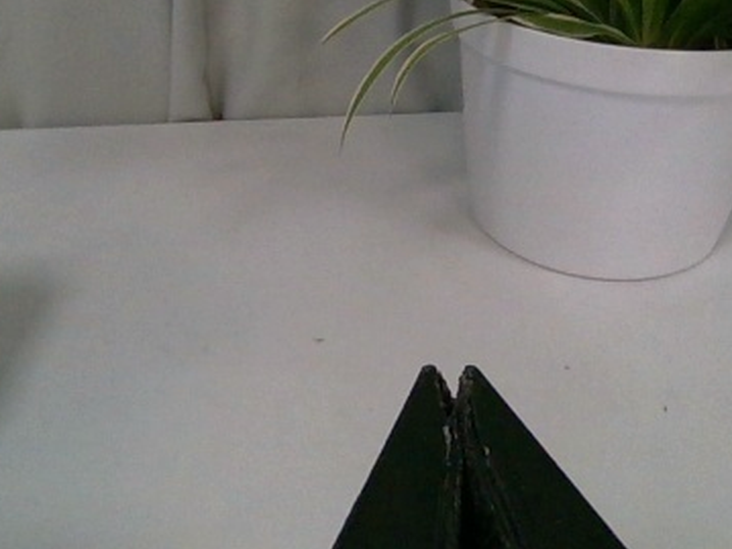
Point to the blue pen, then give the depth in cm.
not in view
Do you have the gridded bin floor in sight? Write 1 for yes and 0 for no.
0
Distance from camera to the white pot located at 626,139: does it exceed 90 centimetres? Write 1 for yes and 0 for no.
0
